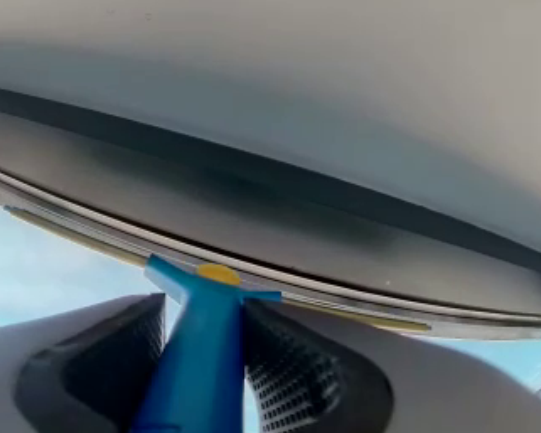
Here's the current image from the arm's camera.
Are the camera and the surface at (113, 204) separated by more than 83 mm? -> yes
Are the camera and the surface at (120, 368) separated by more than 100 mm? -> no
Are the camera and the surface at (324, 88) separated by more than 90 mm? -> yes
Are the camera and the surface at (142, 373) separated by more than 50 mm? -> yes
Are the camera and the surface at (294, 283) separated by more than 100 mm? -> yes
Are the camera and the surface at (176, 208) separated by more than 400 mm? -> no
